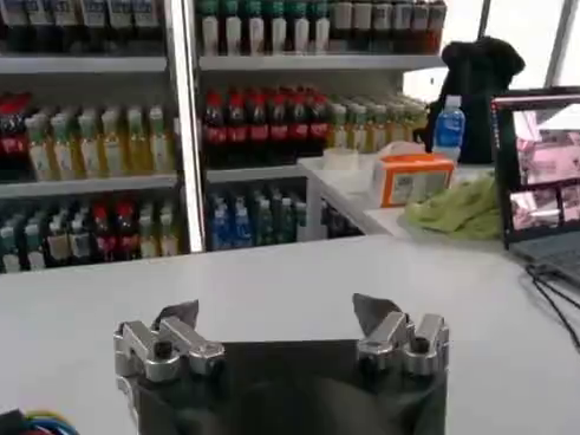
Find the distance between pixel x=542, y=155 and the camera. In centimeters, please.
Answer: 65.0 cm
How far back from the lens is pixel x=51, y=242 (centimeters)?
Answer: 122.3 cm
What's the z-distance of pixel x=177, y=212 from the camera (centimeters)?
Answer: 138.6 cm
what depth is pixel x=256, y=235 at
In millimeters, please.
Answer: 1412 mm
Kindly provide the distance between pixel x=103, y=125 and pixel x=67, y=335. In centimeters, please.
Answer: 98.1 cm
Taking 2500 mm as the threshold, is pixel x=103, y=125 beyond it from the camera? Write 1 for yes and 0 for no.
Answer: 0
